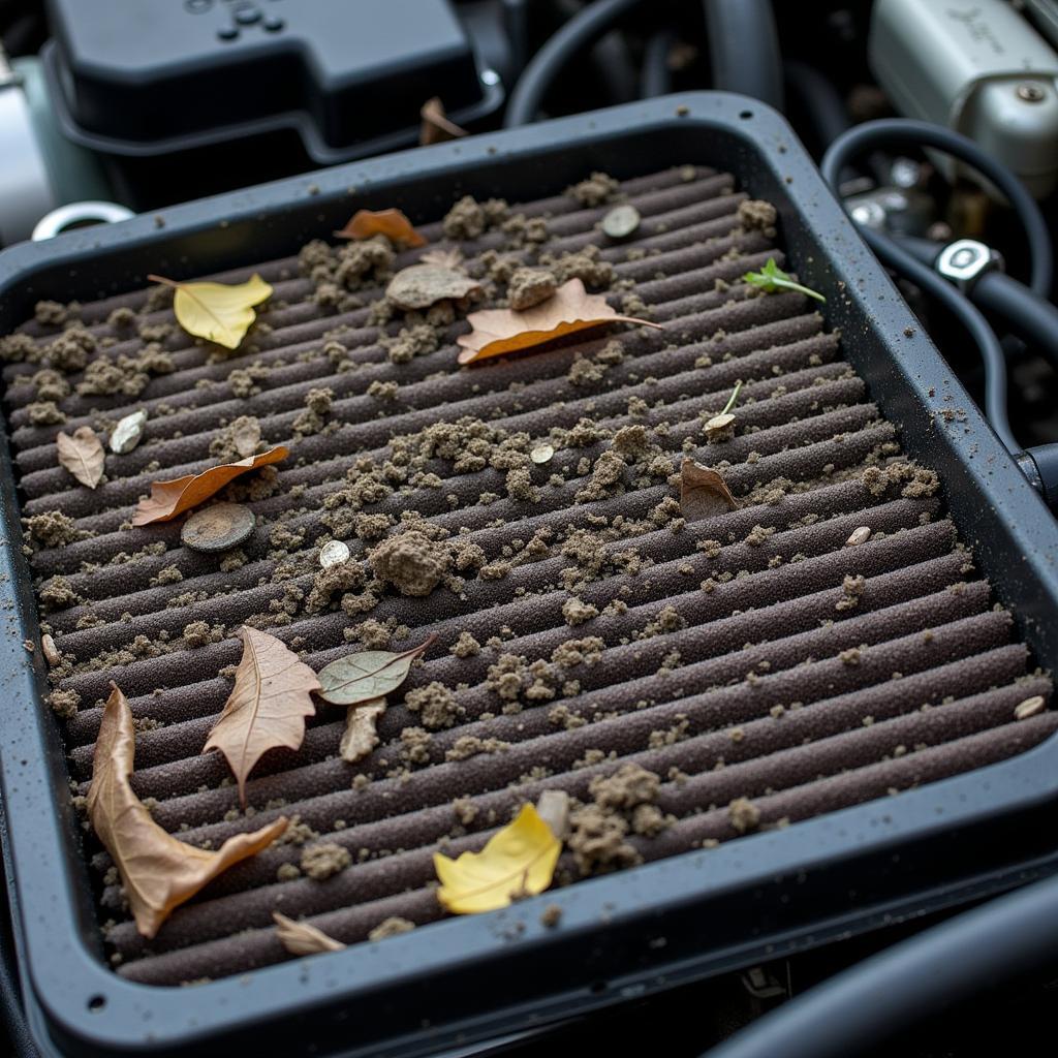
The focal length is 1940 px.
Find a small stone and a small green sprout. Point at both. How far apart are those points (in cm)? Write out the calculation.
Small stone: at (218, 528), depth ≈ 44.0 cm
Small green sprout: at (778, 280), depth ≈ 46.9 cm
Gap across the image ≈ 14.4 cm
Depth gap = 46.9 - 44.0 = 2.9 cm
Total distance = √(gap across the image² + depth gap²) = √(14.4² + 2.9²) = 14.7 cm
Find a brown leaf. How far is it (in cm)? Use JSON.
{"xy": [143, 838], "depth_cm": 39.1}
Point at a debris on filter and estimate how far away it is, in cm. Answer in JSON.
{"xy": [538, 322], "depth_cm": 46.5}
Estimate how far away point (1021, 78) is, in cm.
54.1
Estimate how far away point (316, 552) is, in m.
0.436
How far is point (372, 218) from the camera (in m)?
0.488
